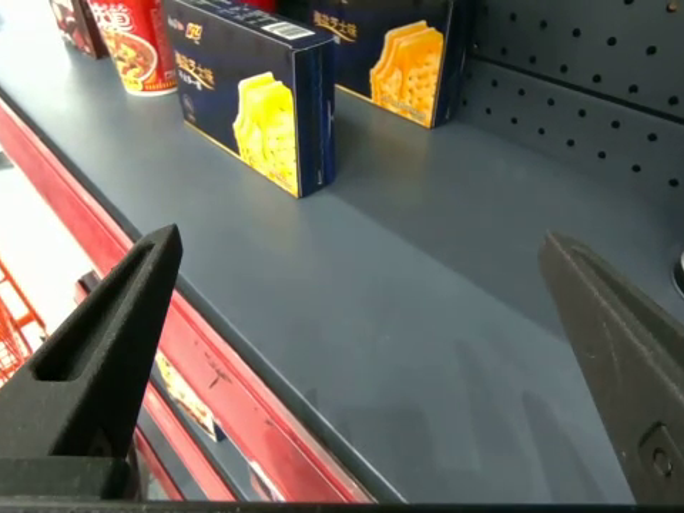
Report the point-to-point distance between point 247,344 and the grey shelf at 448,298.
[A] 6 cm
[B] 12 cm
=> B
the depth at the grey shelf at 448,298?
[A] 14 cm
[B] 28 cm
=> B
what depth is point 120,413 at
[A] 8 cm
[B] 6 cm
=> A
What's the z-distance of point 536,27 from the camera?
[A] 36 cm
[B] 19 cm
=> A
Depth of point 275,295 from the viewer?
[A] 28 cm
[B] 94 cm
[C] 51 cm
=> A
